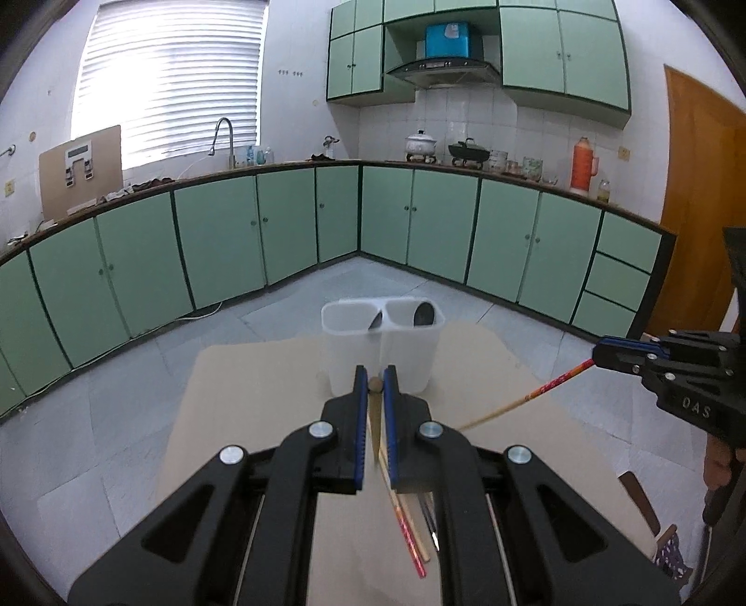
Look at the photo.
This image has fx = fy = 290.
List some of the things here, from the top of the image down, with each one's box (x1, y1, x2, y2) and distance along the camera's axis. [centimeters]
black range hood: [388, 56, 500, 89], 147.5 cm
white pot: [405, 130, 436, 156], 181.4 cm
red thermos: [570, 137, 599, 195], 112.7 cm
wooden door: [316, 166, 359, 262], 191.7 cm
wooden door: [361, 166, 414, 264], 194.5 cm
wooden door: [257, 168, 317, 284], 161.3 cm
wooden door: [408, 170, 478, 283], 170.0 cm
wooden door: [174, 176, 265, 309], 132.6 cm
wooden door: [468, 180, 539, 303], 144.2 cm
wooden door: [95, 193, 193, 337], 103.6 cm
wooden door: [519, 193, 601, 323], 131.9 cm
brown cardboard sheet: [158, 323, 655, 606], 37.4 cm

